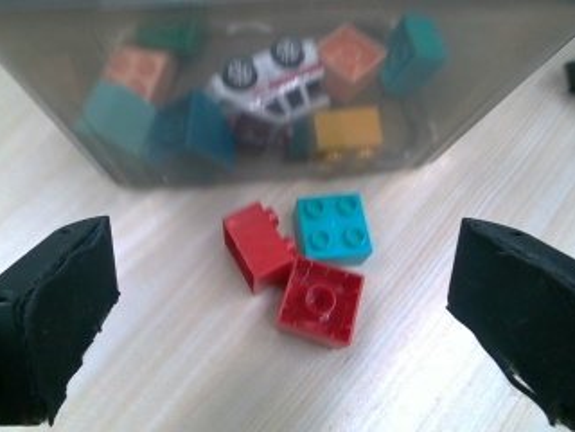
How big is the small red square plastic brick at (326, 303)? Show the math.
Physical size ≈ 3.2 cm
Edge pixels: (284, 291), (357, 313)
Apparent size = sqrt((357 - 284)^2 + (313 - 291)^2) = 76 px
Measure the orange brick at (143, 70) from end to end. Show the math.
Physical size ≈ 2.1 cm
Edge pixels: (112, 54), (171, 84)
Apparent size = sqrt((171 - 112)^2 + (84 - 54)^2) = 66 px
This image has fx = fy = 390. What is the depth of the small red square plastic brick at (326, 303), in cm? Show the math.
Distance from the camera = focal length * physical size / apparent size = 390 * 3.2 / 76 = 16.4 cm
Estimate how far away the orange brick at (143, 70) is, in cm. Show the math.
Distance from the camera = focal length * physical size / apparent size = 390 * 2.1 / 66 = 12.4 cm
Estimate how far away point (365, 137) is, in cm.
17.9
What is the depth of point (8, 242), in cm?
20.3
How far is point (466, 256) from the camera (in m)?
0.087
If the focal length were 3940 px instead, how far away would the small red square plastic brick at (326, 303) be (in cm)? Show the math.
Distance from the camera = focal length * physical size / apparent size = 3940 * 3.2 / 76 = 165.9 cm
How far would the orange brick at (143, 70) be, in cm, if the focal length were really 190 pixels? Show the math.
Distance from the camera = focal length * physical size / apparent size = 190 * 2.1 / 66 = 6.0 cm
